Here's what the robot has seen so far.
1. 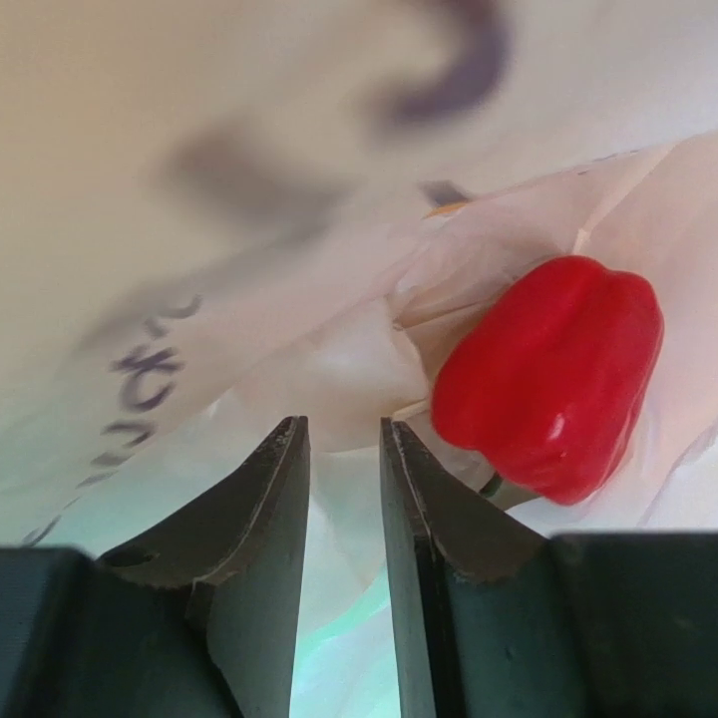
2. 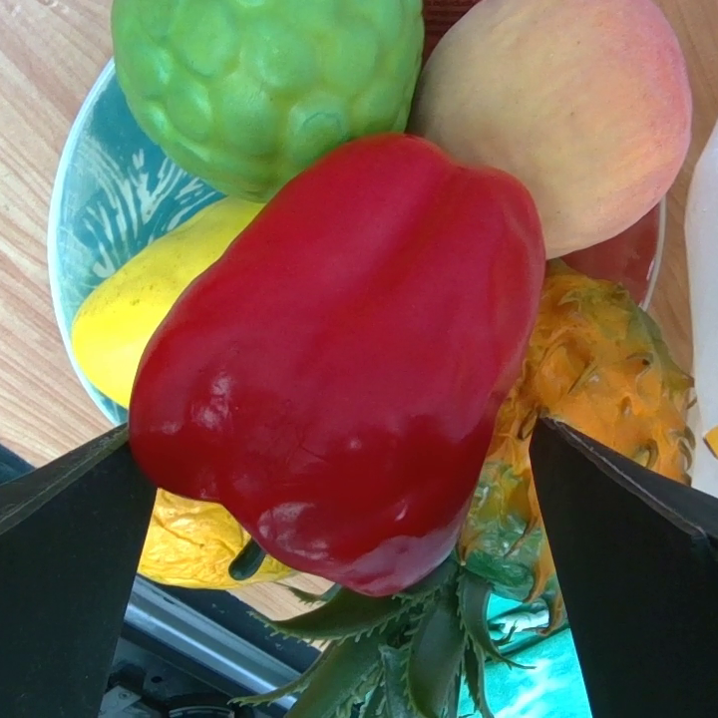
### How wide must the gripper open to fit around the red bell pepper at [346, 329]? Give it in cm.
6.4

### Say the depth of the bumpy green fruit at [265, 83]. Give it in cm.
13.0

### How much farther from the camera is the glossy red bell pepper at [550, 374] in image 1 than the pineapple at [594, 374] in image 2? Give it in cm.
6.5

